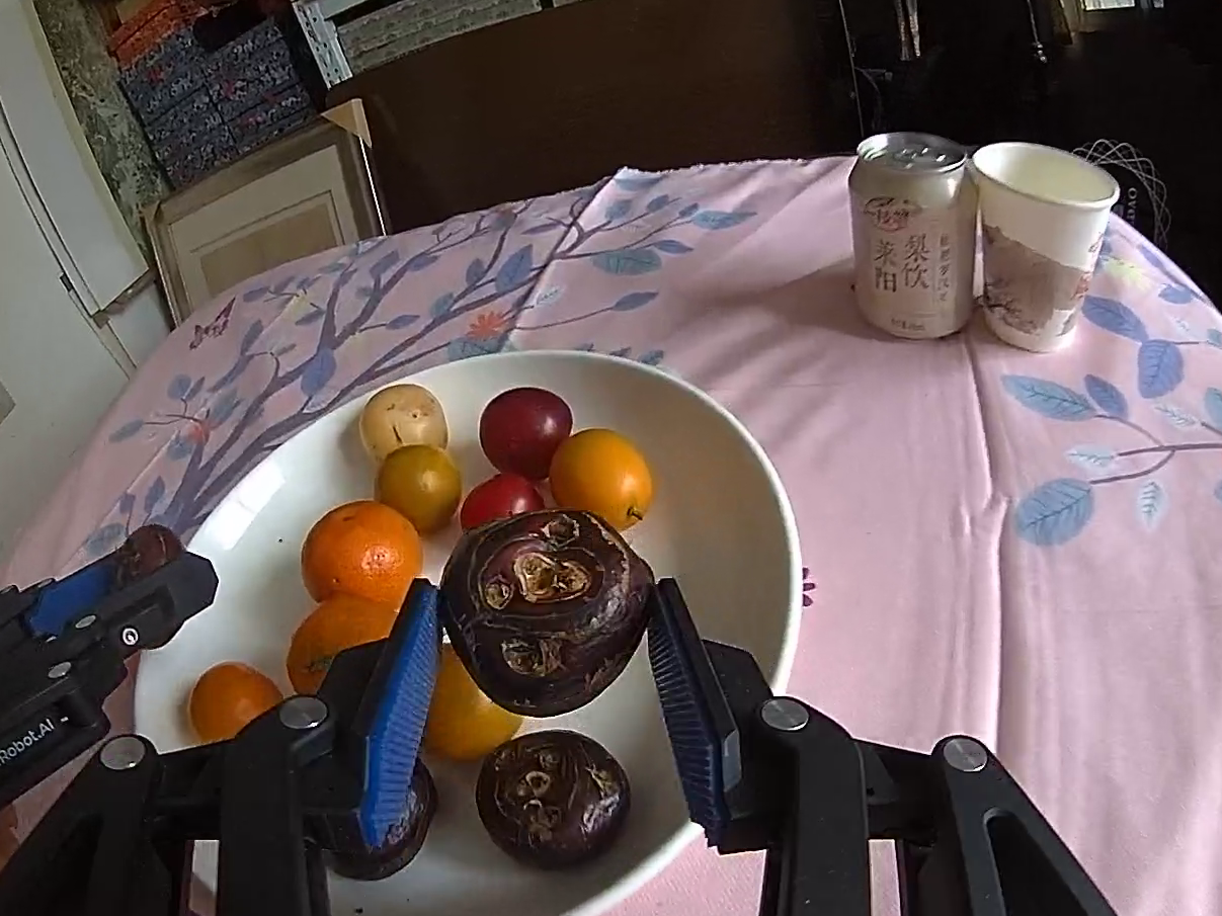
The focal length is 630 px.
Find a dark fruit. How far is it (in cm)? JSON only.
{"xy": [545, 596], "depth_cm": 11.4}
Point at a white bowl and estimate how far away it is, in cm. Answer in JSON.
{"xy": [720, 527], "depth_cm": 20.7}
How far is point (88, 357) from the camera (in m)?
1.149
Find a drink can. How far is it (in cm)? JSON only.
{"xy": [910, 189], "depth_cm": 22.1}
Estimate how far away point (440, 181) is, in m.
1.090
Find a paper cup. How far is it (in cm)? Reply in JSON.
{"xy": [1046, 203], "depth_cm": 18.0}
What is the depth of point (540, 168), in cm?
104.1
